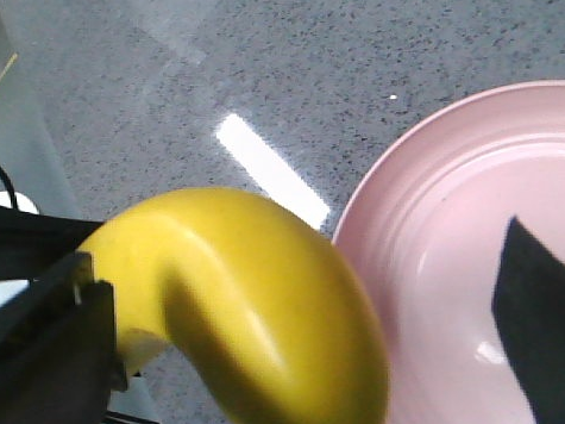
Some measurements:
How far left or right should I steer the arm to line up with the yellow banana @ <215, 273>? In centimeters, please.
1.7cm to the left
